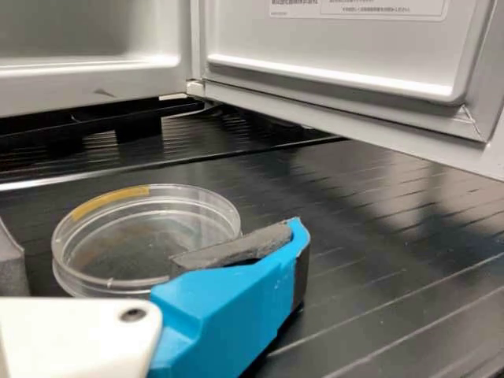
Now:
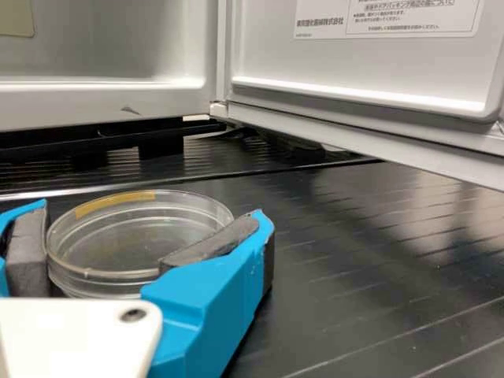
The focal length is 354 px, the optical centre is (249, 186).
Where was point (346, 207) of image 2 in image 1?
[324, 187]
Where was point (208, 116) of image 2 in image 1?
[185, 95]
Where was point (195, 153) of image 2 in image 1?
[174, 134]
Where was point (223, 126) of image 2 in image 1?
[201, 105]
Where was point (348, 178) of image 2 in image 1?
[325, 156]
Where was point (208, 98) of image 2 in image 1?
[184, 76]
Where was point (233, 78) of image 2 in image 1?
[209, 56]
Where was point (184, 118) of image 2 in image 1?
[160, 98]
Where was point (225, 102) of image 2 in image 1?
[202, 81]
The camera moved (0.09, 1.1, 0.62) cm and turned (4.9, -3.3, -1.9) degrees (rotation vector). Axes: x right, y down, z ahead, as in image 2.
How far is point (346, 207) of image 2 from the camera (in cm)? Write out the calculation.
In image 1: (324, 187)
Lens distortion: small
Corrected for the turn = (324, 187) rotated by (-4.9, 3.3, 1.9) degrees = (345, 220)
Parallax in y = 220 - 207 = 13 px
Pixels from centre = 220 - 186 = 34 px
Depth = (focal length · move down - pixels from centre · move ahead) / parallax = (354 · 1.1 - 34 · 0.62) / 13 = (389.4 - 21.08) / 13 = 368.32 / 13 = 28.3 cm
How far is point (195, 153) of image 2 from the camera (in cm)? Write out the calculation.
In image 1: (174, 134)
Lens distortion: small
Corrected for the turn = (174, 134) rotated by (-4.9, 3.3, 1.9) degrees = (197, 163)
Parallax in y = 163 - 153 = 10 px
Pixels from centre = 163 - 186 = -23 px
Depth = (focal length · move down - pixels from centre · move ahead) / parallax = (354 · 1.1 - (-23) · 0.62) / 10 = (389.4 - (-14.26)) / 10 = 403.66 / 10 = 40.4 cm
